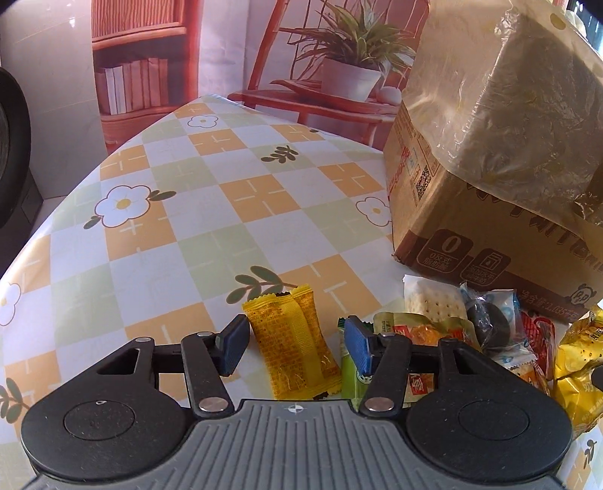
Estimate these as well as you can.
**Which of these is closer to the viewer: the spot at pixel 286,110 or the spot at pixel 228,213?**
the spot at pixel 228,213

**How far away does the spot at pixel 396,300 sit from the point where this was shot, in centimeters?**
roughly 20 cm

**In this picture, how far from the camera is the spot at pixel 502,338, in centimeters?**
roughly 17 cm

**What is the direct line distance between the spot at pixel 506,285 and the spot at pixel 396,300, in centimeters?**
roughly 12 cm

